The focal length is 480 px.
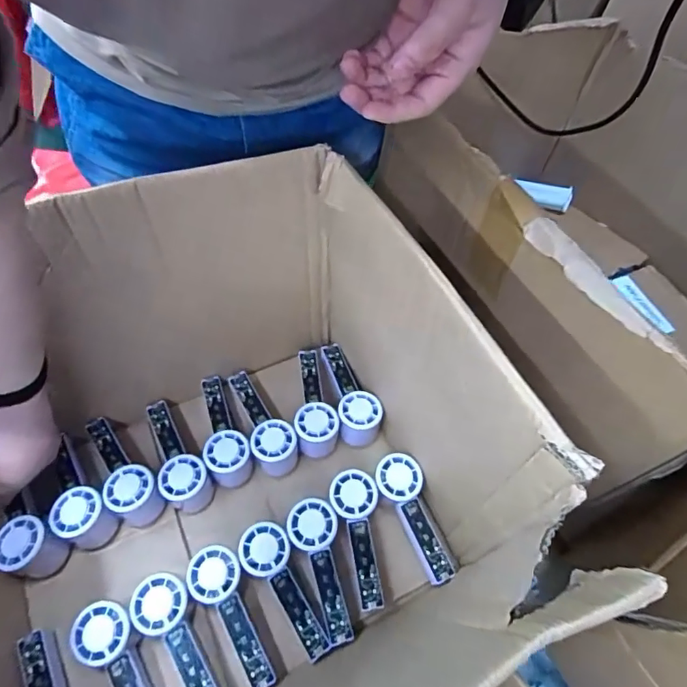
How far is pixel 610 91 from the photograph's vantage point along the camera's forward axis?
737 mm

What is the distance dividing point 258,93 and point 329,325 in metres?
0.330

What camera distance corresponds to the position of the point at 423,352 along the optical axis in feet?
1.611

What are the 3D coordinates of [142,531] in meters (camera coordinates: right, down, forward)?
(-0.250, 0.235, 0.598)

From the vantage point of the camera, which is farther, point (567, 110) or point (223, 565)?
point (567, 110)

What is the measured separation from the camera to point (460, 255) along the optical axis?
0.557 meters

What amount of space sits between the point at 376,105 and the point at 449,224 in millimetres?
258

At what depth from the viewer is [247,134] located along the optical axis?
1.733 feet

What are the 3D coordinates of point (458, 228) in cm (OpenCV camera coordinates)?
(13.1, -13.2, 55.2)

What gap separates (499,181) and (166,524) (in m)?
0.554

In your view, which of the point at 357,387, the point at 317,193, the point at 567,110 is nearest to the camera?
the point at 317,193

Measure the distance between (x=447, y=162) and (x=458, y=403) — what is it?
256 millimetres

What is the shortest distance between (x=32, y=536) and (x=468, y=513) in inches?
18.88

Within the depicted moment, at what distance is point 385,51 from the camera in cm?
35.0

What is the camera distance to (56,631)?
1.751ft

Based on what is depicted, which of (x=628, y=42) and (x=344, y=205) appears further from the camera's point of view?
(x=628, y=42)

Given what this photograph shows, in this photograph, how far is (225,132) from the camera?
1.717 feet

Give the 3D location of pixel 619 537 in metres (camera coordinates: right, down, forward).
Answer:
(0.337, 0.236, 0.598)

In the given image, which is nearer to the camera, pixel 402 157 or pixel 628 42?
pixel 402 157

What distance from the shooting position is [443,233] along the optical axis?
1.873 feet

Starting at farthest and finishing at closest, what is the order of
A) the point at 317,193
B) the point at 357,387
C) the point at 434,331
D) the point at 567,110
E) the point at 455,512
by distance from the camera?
the point at 567,110 > the point at 357,387 > the point at 455,512 > the point at 317,193 > the point at 434,331

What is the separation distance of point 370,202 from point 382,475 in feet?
1.081

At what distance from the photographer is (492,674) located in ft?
0.835
